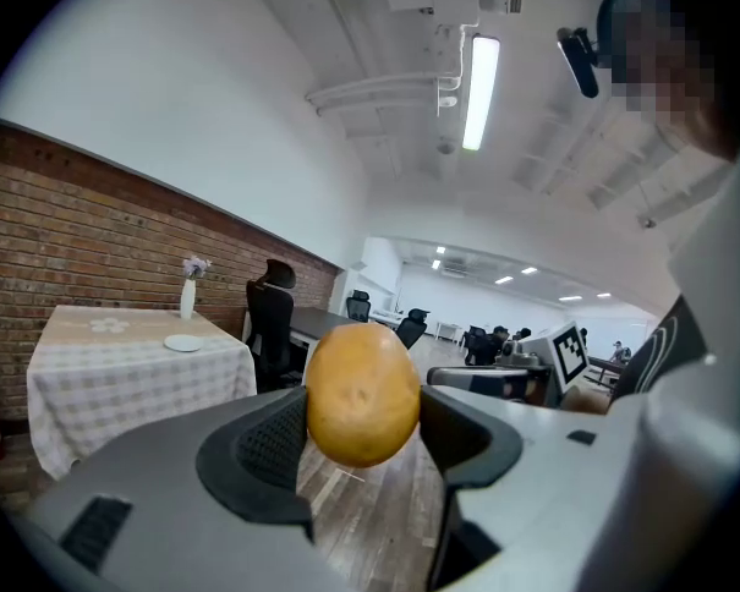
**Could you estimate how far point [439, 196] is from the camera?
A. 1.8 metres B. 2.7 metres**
B.

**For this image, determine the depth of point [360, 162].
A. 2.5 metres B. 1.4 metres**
A.

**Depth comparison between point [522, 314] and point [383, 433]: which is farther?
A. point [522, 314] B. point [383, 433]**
A.

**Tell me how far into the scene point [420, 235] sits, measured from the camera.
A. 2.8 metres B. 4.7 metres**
A.

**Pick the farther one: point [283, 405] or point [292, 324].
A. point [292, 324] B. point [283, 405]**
A.

